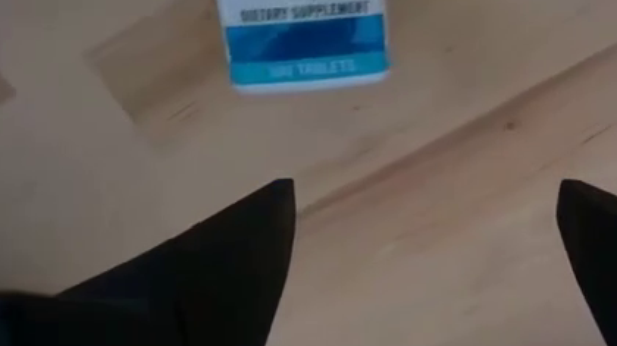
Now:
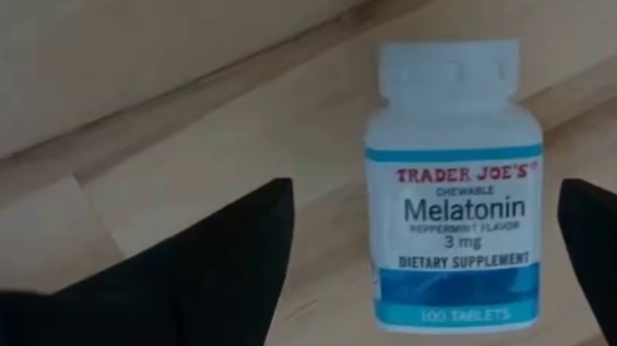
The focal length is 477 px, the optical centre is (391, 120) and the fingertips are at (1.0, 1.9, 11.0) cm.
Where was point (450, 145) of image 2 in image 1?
out of view
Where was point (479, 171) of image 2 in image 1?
out of view
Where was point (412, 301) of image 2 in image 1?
[258, 57]
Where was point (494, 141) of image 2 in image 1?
out of view
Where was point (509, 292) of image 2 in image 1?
[352, 43]
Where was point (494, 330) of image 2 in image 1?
[342, 84]
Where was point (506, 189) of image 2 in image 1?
out of view
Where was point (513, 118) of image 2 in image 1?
out of view
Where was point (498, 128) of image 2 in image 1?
out of view
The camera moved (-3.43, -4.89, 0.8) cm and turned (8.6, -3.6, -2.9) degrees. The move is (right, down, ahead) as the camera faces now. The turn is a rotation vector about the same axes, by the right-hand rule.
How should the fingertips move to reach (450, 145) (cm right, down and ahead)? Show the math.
In image 1: out of view, so can't triangulate
Depth by eye ≈ 12.2 cm
Right of the camera = (x − centre x) × depth ÷ focal length = (450 − 391) × 12.2 ÷ 477 = 1.5 cm
Down from the camera = (y − centre y) × depth ÷ focal length = (145 − 120) × 12.2 ÷ 477 = 0.6 cm
From the fingertips = (right, down, depth) − fingertips = (1.5, 0.6, 12.2) − (1.0, 1.9, 11.0) = (0.5, -1.3, 1.2) cm
Between the fingers? no
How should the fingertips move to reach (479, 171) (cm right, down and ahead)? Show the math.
In image 1: out of view, so can't triangulate
Depth by eye ≈ 12.3 cm
Right of the camera = (x − centre x) × depth ÷ focal length = (479 − 391) × 12.3 ÷ 477 = 2.3 cm
Down from the camera = (y − centre y) × depth ÷ focal length = (171 − 120) × 12.3 ÷ 477 = 1.3 cm
From the fingertips = (right, down, depth) − fingertips = (2.3, 1.3, 12.3) − (1.0, 1.9, 11.0) = (1.3, -0.6, 1.3) cm
Between the fingers? maybe
